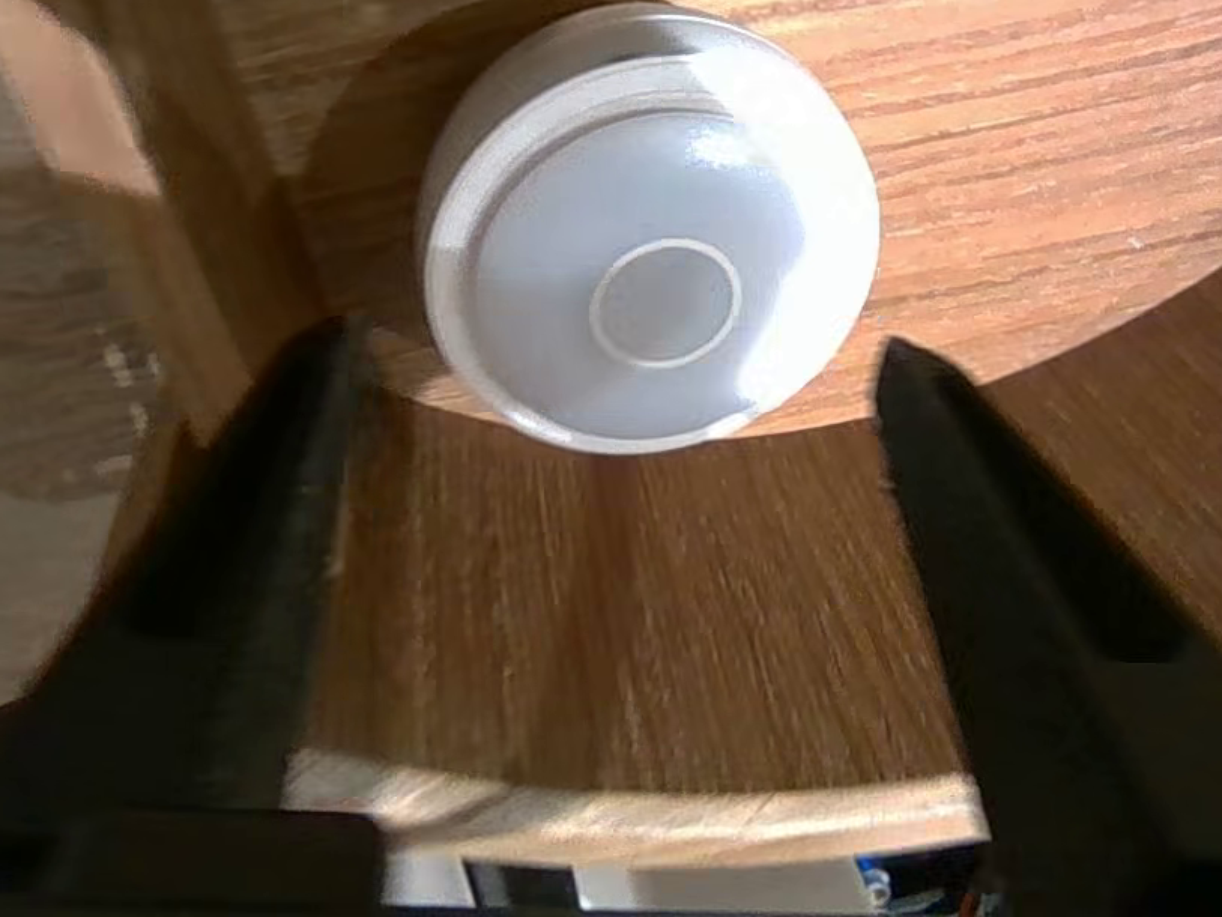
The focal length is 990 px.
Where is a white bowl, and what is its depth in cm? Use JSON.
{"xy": [651, 220], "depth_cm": 15.9}
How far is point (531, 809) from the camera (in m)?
0.17
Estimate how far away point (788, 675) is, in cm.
19.7
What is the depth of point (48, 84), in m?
0.13
